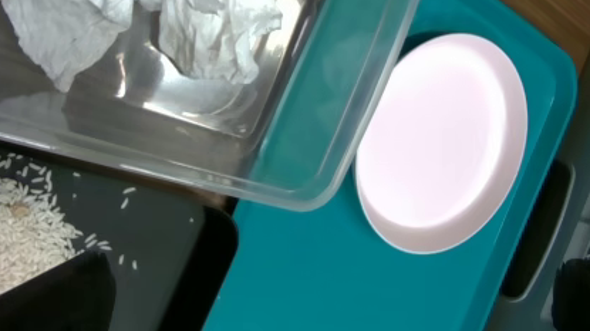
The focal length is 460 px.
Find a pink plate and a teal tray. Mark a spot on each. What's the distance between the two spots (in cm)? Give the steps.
Pink plate: pixel (440, 155), depth: about 41.0 cm
Teal tray: pixel (331, 301), depth: about 37.9 cm
Gap in the image plane: about 15.2 cm
Depth gap = 41.0 - 37.9 = 3.1 cm
Distance = sqrt(gap in the image plane^2 + depth gap^2) = sqrt(15.2^2 + 3.1^2) = 15.5 cm
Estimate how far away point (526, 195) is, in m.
0.47
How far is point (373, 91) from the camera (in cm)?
23.4
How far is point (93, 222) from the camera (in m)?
0.28
